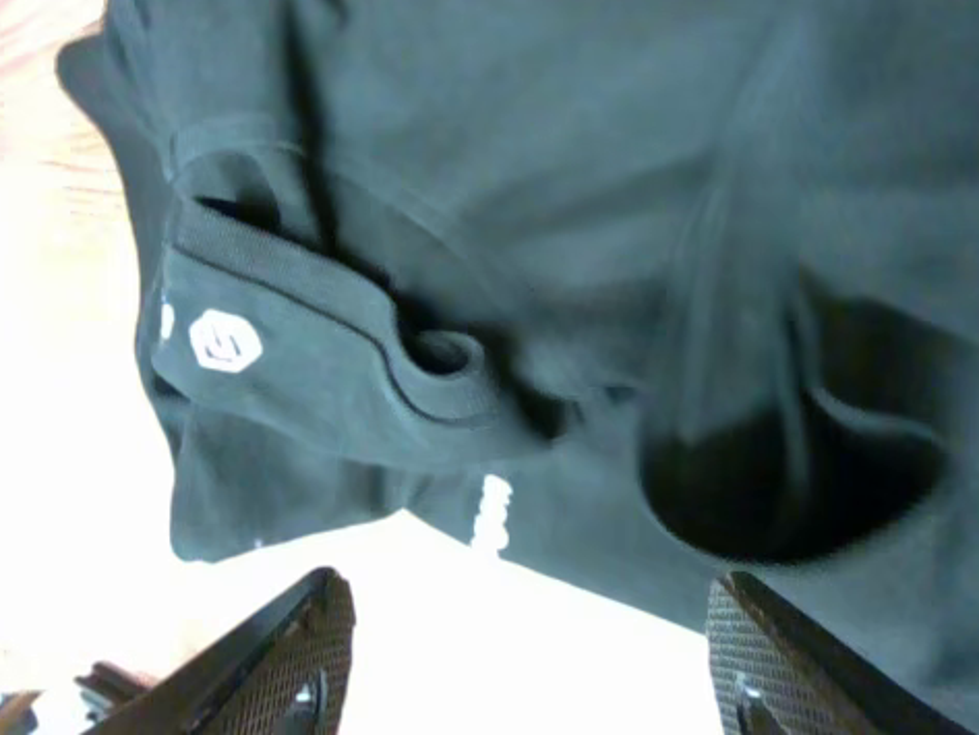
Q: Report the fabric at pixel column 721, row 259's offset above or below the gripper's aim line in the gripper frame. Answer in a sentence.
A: You need 28 mm up.
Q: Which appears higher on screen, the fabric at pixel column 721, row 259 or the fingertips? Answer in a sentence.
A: In the photo, the fabric at pixel column 721, row 259 appears higher than the fingertips.
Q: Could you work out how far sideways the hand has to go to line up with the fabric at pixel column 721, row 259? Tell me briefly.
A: Approximately 44 mm right.
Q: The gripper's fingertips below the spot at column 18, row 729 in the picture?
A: No.
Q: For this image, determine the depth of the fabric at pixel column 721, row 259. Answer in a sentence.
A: The depth is 153 mm.
